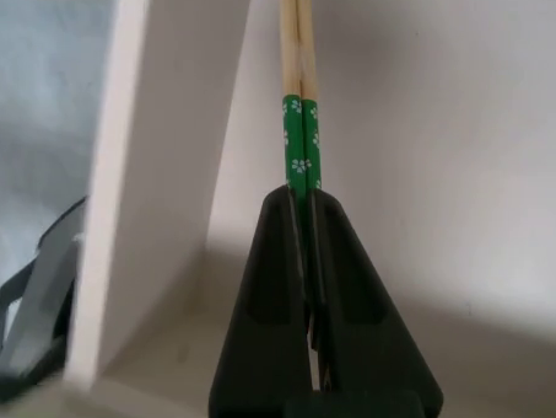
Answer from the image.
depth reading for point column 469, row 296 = 31.2 centimeters.
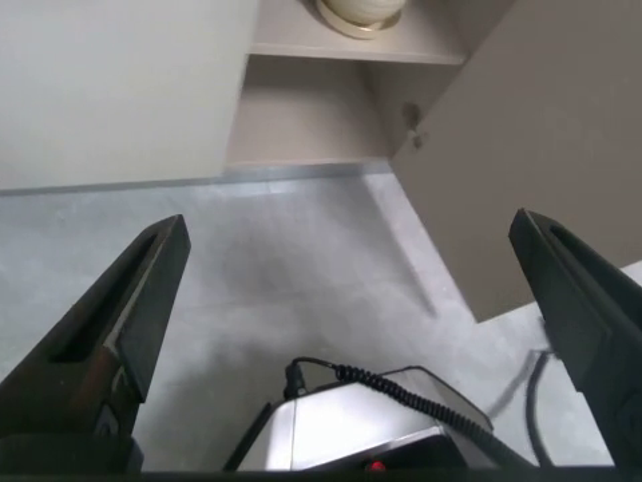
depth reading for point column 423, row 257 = 103.8 centimeters.
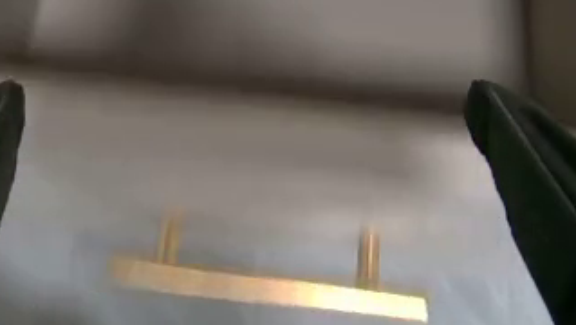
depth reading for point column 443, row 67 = 38.1 centimeters.
